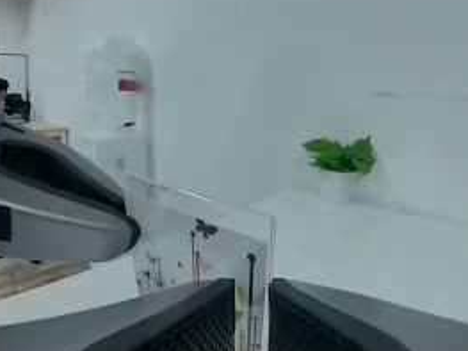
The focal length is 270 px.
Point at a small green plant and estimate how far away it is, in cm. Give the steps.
Location: (328, 155)
Edge pixels: (312, 155), (374, 155)
Size in the image = 374 - 312 = 62 px
Real size ≈ 16.4 cm
Distance from the camera = focal length * real size / size in the image = 270 * 16.4 / 62 = 71.4 cm
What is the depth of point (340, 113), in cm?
74.2
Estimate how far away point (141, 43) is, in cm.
129.3
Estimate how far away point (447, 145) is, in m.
0.585
